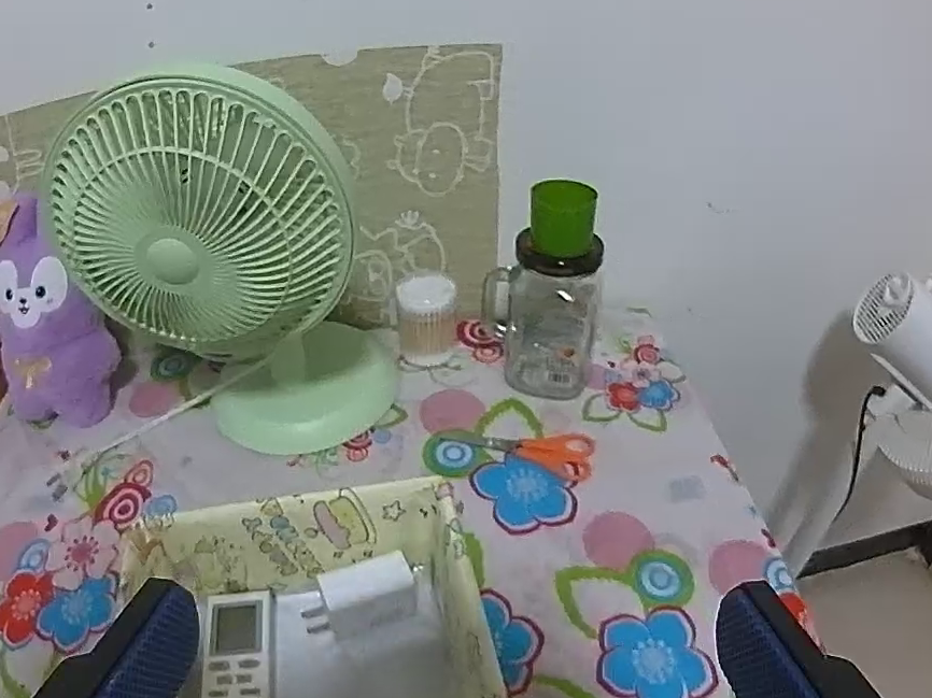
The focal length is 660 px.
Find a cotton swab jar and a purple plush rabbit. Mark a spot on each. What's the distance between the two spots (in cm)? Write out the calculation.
Cotton swab jar: pixel (426, 317), depth ≈ 59.1 cm
Purple plush rabbit: pixel (47, 323), depth ≈ 51.5 cm
Offset in the image plane ≈ 34.3 cm
Depth offset = 59.1 − 51.5 = 7.6 cm
Straight-line distance = √(offset in the image plane² + depth offset²) = √(34.3² + 7.6²) = 35.1 cm
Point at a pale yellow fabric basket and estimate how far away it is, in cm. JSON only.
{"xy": [478, 672], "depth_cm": 30.3}
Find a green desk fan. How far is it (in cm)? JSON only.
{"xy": [203, 253], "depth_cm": 37.1}
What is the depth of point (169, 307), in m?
0.401
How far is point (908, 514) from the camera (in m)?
1.181
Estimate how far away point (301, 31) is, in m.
0.486
